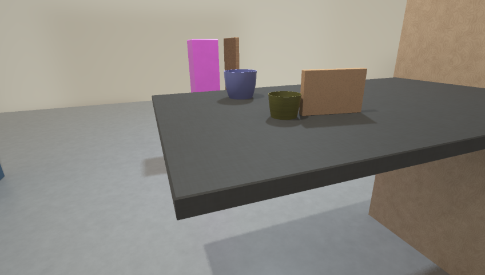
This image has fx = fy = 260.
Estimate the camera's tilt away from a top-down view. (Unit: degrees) 70
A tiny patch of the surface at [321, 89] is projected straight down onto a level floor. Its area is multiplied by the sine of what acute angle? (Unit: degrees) 0
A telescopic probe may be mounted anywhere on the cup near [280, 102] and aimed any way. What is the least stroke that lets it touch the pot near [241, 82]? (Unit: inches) 7
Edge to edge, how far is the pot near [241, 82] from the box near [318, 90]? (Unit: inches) 8
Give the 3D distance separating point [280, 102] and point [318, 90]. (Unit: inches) 4
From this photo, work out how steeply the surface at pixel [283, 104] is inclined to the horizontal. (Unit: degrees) 83
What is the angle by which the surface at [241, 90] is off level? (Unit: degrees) 78
